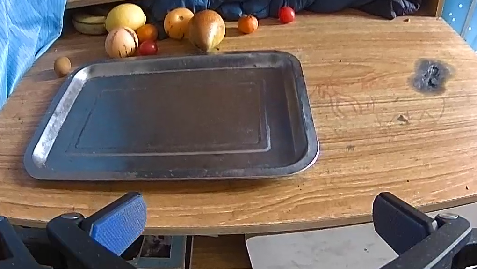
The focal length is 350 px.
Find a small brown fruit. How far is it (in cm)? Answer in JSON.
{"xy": [62, 65], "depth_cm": 43.8}
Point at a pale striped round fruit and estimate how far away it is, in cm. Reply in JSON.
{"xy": [121, 42], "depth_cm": 45.2}
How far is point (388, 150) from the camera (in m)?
0.33
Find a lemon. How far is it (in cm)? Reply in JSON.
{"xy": [125, 17], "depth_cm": 48.6}
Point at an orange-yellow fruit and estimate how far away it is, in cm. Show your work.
Position in the image: (177, 22)
Opposite edges: (171, 38), (182, 7)
Size in pixels = √((182 - 171)² + (38 - 7)²) = 33 px
Actual size ≈ 4.9 cm
Distance from the camera = focal length × actual size / size in pixels = 350 × 4.9 / 33 = 52.0 cm
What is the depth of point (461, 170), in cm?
30.0
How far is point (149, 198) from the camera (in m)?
0.29
